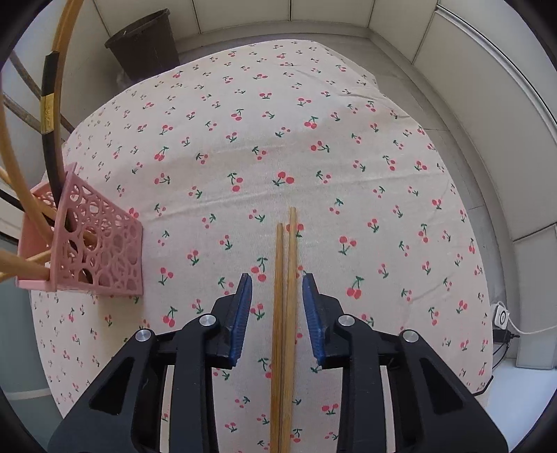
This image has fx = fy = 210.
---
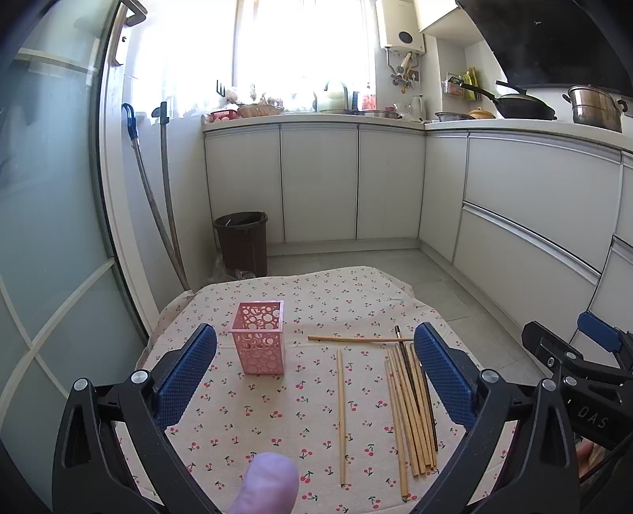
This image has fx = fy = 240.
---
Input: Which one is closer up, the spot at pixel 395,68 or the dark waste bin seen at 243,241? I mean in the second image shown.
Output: The dark waste bin seen at 243,241.
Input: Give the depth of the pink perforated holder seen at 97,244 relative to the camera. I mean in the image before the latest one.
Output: About 10.6 centimetres.
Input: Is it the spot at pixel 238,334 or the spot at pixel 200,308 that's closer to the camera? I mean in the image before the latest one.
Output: The spot at pixel 238,334.
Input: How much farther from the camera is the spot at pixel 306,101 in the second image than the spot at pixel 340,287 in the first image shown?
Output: 138.8 centimetres.
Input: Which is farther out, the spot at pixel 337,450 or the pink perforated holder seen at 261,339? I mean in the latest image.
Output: The pink perforated holder seen at 261,339.
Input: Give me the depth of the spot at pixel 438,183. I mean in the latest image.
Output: About 112.6 centimetres.
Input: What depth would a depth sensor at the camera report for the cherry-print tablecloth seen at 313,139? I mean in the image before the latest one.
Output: About 18.7 centimetres.
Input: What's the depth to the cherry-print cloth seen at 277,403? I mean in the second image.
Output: About 30.8 centimetres.
